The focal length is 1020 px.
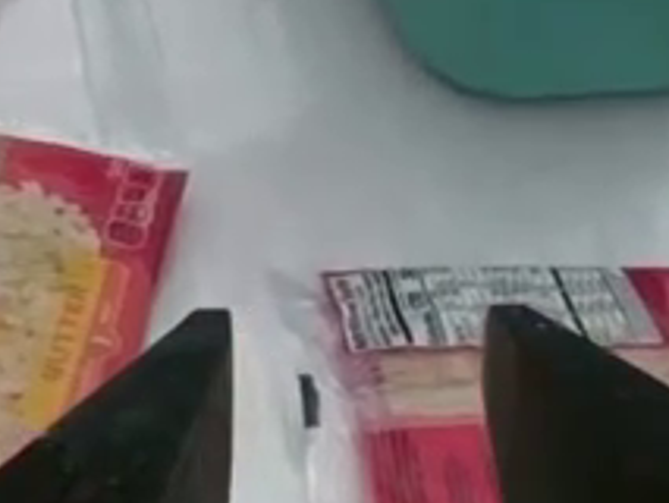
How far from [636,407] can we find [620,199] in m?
0.34

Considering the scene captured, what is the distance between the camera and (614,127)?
1.441 ft

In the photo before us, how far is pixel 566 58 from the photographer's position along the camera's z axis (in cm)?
41.4

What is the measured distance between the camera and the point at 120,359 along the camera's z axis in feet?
1.00

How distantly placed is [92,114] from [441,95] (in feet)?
0.48

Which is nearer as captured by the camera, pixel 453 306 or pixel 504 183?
pixel 453 306

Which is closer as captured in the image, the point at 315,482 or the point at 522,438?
the point at 522,438

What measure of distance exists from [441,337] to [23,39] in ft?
0.69

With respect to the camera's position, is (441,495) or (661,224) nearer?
(441,495)

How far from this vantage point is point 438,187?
0.39m

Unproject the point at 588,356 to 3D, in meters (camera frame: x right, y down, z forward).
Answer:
(0.022, 0.009, 0.094)

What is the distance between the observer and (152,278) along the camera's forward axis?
325 mm

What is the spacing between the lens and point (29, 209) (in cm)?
32.9

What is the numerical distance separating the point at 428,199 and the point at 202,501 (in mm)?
310

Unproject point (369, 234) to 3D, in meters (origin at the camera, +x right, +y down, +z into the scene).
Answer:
(0.012, -0.007, 0.370)

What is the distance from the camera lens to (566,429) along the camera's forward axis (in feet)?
0.28

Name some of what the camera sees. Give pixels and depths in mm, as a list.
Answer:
- print-side-up bag (441,469): 299 mm

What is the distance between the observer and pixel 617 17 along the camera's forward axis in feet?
1.31
